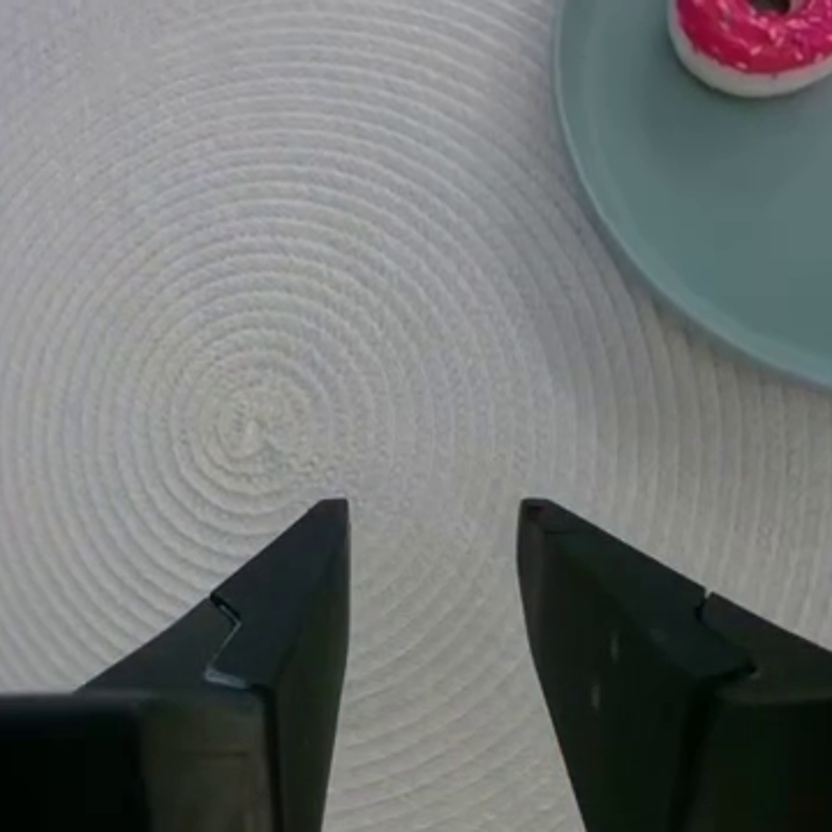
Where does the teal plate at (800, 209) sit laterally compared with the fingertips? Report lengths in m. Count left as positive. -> -0.103
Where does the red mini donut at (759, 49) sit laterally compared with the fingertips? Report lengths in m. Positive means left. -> -0.086
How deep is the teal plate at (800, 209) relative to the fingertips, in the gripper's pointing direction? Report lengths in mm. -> 113
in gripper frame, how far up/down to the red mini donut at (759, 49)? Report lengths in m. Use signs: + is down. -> -0.075
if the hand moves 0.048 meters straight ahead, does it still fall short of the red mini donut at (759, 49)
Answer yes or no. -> yes
